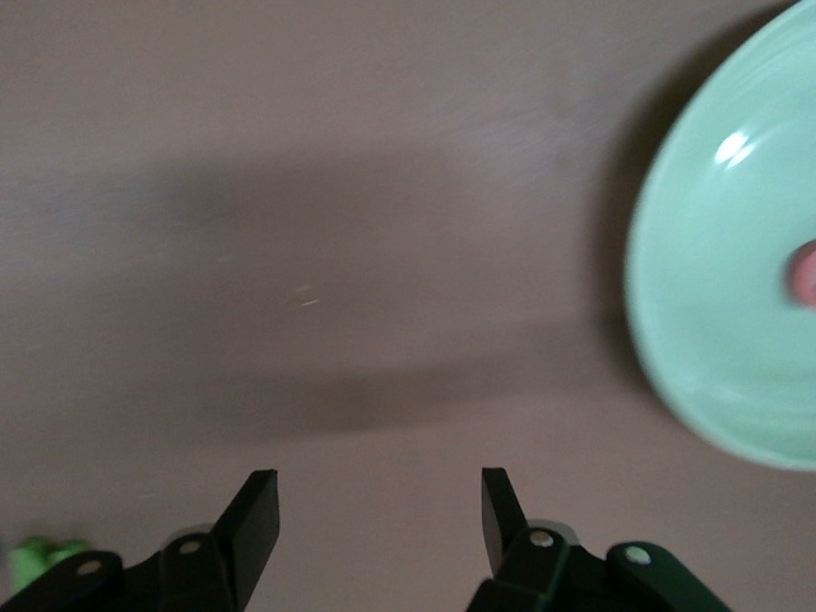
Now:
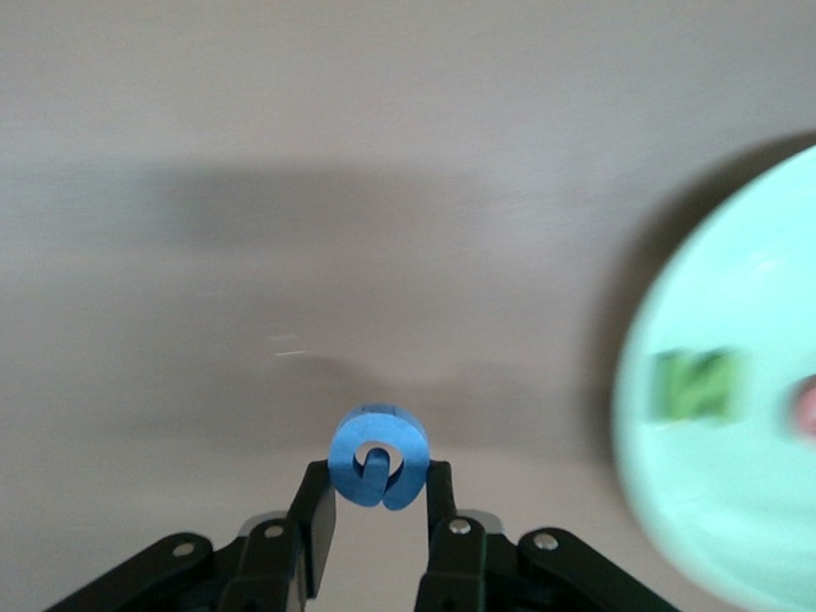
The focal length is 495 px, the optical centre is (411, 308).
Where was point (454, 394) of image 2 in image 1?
[469, 315]
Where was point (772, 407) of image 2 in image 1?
[770, 281]
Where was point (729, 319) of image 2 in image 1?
[721, 203]
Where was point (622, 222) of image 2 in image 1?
[607, 124]
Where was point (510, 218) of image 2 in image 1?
[498, 138]
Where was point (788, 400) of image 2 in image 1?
[789, 269]
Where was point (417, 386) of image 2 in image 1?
[434, 314]
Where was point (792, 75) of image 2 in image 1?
out of view
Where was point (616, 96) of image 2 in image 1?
out of view
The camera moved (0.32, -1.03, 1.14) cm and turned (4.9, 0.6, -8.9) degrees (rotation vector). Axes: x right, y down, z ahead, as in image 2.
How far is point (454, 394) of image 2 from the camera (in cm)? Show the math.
Match in image 1: (469, 315)
Lens distortion: small
With the camera's turn undone = (469, 315) rotated by (-4.9, -0.6, 8.9) degrees = (459, 366)
Parallax in y = 366 - 394 = -28 px
Pixels from centre = 366 - 308 = 58 px
Depth = (focal length × move down - pixels from centre × move ahead) / parallax = (495 × (-1.03) - 58 × 1.14) / (-28) = (-509.85 - 66.12) / (-28) = -575.97 / (-28) = 20.6 cm
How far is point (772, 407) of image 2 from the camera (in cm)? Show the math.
Match in image 1: (770, 281)
Lens distortion: small
With the camera's turn undone = (770, 281) rotated by (-4.9, -0.6, 8.9) degrees = (760, 379)
Parallax in y = 379 - 407 = -28 px
Pixels from centre = 379 - 308 = 71 px
Depth = (focal length × move down - pixels from centre × move ahead) / parallax = (495 × (-1.03) - 71 × 1.14) / (-28) = (-509.85 - 80.94) / (-28) = -590.79 / (-28) = 21.1 cm
